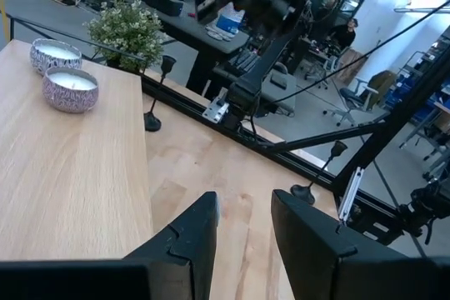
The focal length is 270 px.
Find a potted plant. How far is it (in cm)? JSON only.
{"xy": [125, 29], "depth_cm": 59.7}
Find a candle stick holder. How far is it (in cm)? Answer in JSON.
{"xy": [152, 123], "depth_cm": 65.4}
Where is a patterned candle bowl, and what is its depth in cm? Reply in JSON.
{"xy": [69, 83], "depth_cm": 32.5}
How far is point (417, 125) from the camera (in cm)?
539.3
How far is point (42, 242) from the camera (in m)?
0.20
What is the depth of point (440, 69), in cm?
58.3
